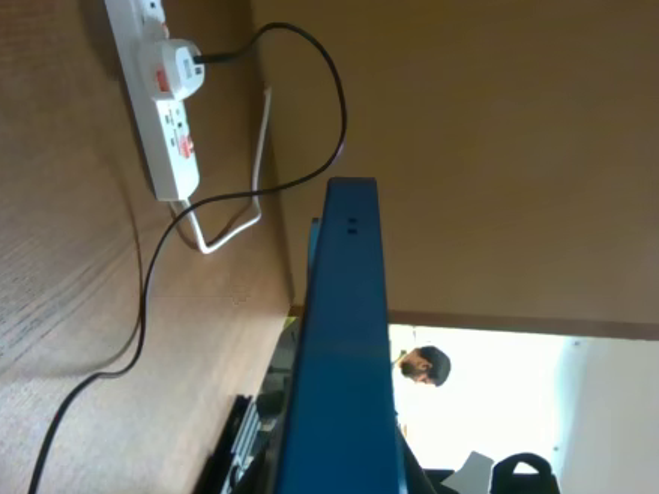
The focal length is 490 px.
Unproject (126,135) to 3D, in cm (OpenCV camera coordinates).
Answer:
(-18.4, -10.1, 45.3)

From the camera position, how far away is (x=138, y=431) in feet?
1.526

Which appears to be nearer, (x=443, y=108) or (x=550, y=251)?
(x=443, y=108)

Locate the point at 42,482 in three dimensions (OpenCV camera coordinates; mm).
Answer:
(-202, 166, 345)

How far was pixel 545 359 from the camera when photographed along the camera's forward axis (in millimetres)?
3024

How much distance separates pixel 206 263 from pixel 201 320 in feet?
0.232

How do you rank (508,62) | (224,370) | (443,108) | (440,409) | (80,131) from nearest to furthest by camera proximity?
1. (80,131)
2. (224,370)
3. (508,62)
4. (443,108)
5. (440,409)

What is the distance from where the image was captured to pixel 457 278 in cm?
92.1

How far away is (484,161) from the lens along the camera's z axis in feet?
2.621

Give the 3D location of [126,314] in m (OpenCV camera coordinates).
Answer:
(-0.184, 0.062, 0.448)

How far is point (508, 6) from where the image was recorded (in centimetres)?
69.4

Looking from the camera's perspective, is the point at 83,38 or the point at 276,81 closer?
the point at 83,38

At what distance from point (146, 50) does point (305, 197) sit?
51.3 cm

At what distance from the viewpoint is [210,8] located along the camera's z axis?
2.085ft

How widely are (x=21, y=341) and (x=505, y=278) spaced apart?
778 mm

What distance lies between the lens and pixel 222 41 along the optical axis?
672 millimetres

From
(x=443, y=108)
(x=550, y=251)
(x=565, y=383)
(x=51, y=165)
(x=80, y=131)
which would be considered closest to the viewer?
(x=51, y=165)

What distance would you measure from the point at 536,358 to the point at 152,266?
3032mm

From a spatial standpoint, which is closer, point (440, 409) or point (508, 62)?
point (508, 62)

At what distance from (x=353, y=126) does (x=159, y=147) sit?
41.7cm

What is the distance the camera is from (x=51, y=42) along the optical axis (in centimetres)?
36.4

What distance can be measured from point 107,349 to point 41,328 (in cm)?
8.0

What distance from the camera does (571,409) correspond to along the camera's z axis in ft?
10.295
